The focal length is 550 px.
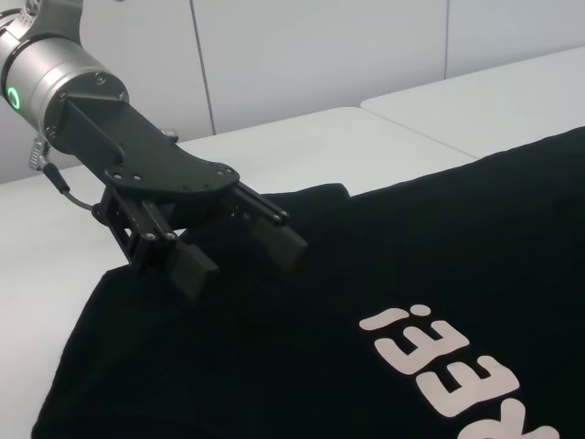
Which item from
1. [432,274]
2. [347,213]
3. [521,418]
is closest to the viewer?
[521,418]

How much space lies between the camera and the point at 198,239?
0.484m

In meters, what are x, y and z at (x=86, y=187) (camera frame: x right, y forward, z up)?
(-0.239, 0.630, 0.039)

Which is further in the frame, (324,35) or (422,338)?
(324,35)

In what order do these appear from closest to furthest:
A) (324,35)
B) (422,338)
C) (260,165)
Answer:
1. (422,338)
2. (260,165)
3. (324,35)

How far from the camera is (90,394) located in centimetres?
33.2

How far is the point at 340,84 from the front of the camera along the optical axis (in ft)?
2.763

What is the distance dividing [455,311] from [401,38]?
58.9cm

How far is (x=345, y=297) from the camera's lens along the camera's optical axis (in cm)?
40.0

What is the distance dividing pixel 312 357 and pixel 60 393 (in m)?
0.153

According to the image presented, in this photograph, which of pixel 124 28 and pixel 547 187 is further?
pixel 124 28

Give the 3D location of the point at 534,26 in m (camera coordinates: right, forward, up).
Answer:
(0.391, 0.926, 0.323)

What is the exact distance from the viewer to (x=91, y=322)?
0.393m

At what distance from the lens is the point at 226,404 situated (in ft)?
1.055

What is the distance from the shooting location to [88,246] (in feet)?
1.659

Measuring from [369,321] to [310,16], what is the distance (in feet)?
1.795

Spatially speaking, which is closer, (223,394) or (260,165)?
(223,394)

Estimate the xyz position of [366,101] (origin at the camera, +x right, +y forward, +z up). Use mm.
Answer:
(102, 821, 176)

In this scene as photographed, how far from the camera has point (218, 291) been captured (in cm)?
41.7

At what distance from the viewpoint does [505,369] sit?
32.6 cm

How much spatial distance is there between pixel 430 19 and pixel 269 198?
1.592ft

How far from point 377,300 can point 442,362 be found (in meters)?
0.073

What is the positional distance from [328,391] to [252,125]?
1.820 feet
